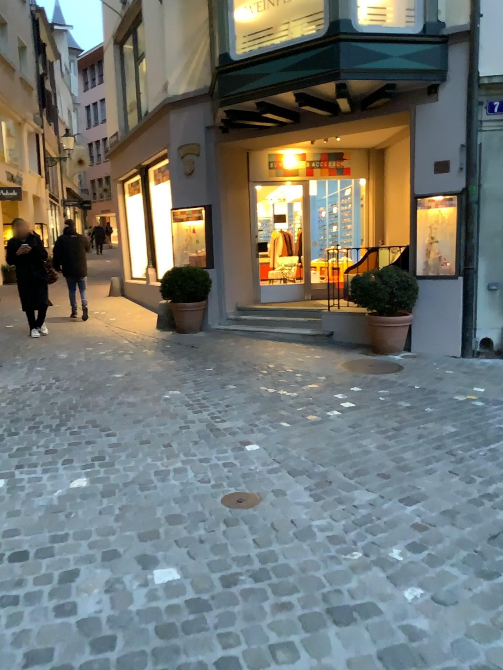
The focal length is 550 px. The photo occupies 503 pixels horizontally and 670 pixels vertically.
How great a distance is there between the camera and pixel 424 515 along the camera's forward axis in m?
2.69

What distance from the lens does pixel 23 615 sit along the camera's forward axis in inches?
77.2

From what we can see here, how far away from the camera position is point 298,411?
4422 mm

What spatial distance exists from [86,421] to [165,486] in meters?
1.38

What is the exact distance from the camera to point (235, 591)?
2105 mm

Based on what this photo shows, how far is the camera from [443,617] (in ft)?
6.36

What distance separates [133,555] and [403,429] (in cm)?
229

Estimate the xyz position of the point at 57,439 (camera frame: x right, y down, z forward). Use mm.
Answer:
(-1322, 769, 3771)

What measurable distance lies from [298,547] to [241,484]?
71 centimetres

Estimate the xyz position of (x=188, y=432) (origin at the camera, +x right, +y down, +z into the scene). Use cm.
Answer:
(-44, 75, 394)

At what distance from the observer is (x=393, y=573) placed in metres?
2.21

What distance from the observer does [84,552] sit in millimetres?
2365

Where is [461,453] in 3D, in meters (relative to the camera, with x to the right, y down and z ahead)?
(1.34, 0.80, 3.50)

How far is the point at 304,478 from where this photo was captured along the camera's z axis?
3143mm

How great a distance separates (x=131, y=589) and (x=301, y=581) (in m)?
0.66

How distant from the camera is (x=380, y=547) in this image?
2408 millimetres

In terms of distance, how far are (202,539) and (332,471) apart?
105 cm
